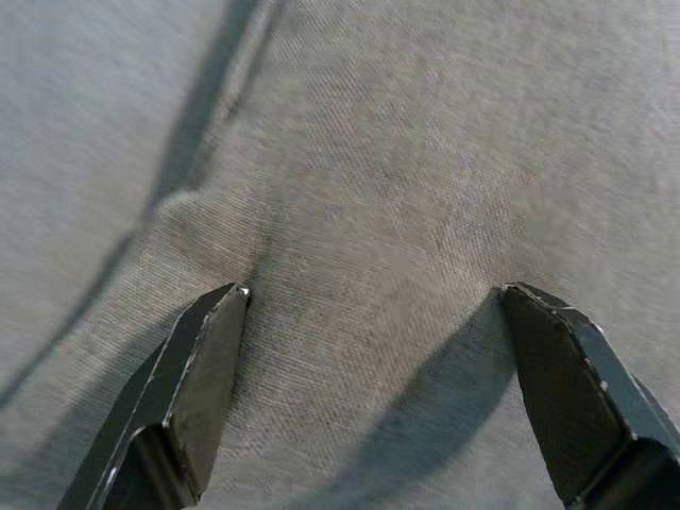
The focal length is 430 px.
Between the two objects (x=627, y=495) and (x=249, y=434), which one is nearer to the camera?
(x=627, y=495)

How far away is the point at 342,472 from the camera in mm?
103

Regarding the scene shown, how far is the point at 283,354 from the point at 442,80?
0.082 m

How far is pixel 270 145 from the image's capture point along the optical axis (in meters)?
0.120

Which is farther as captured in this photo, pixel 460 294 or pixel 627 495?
pixel 460 294

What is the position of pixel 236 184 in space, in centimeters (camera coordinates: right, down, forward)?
(-3.0, -2.0, 12.2)

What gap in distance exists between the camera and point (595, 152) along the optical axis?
12.2 centimetres

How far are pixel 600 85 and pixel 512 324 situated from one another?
75 mm

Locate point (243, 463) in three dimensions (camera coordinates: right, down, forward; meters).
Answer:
(-0.022, 0.048, 0.098)

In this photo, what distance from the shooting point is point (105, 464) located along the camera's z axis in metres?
0.063

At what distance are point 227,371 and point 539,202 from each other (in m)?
0.091

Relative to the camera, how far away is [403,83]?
114mm

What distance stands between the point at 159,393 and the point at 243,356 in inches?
1.27

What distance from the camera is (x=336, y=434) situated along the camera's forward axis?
0.100m

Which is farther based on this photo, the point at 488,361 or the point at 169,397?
the point at 488,361

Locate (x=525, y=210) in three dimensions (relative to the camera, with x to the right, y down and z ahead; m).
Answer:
(0.050, -0.012, 0.116)

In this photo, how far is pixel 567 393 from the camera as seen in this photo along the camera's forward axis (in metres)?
0.081

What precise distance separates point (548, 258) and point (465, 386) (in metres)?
0.041

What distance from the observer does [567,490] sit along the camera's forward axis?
81 millimetres

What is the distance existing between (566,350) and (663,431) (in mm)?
20

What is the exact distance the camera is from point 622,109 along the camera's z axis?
0.123 meters
